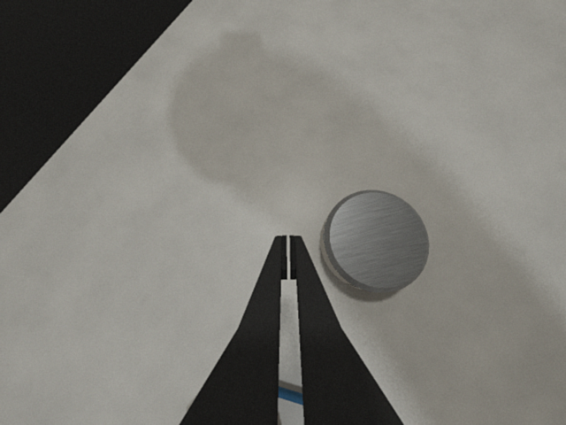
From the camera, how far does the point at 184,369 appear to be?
0.627 ft

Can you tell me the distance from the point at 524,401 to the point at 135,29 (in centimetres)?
178.6

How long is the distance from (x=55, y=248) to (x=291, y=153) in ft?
0.848

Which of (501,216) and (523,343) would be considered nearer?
(523,343)

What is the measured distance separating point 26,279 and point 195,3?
0.385 meters

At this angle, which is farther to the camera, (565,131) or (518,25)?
(518,25)

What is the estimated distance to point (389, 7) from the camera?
0.289 m

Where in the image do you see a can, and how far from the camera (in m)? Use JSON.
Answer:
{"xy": [374, 242], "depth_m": 0.178}

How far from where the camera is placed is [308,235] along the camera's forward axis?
217 mm

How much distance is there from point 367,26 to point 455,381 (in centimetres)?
38.9

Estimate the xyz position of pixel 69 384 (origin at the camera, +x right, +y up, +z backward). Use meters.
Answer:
(-0.184, -0.148, -0.191)

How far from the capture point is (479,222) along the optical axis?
21.4cm

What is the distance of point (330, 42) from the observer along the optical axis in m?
0.278

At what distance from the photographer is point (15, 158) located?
39.36 inches

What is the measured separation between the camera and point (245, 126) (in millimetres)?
251

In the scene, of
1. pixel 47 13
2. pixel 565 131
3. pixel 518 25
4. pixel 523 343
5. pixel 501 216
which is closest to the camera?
pixel 523 343

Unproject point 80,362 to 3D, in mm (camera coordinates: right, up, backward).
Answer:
(-179, -132, -195)

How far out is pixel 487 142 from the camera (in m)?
0.235
